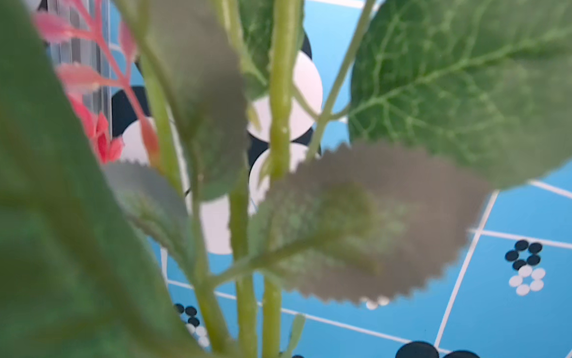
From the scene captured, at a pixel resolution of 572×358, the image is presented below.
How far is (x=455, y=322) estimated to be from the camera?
43.9cm

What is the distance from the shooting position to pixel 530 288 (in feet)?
1.387

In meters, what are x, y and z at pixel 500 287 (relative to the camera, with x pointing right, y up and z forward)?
(0.253, -0.123, 0.423)

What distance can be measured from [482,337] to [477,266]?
3.99 inches

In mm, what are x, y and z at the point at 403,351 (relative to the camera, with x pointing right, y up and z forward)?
(154, -216, 454)

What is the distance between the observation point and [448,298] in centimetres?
42.8

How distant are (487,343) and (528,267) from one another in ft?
0.358

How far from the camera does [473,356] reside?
17.94 inches

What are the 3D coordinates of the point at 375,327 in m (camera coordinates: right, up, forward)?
(0.114, -0.182, 0.442)

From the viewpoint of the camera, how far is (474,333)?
0.444m

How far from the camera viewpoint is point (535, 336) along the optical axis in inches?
17.47

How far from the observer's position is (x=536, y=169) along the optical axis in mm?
65

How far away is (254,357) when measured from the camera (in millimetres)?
83

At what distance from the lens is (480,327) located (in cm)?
44.1
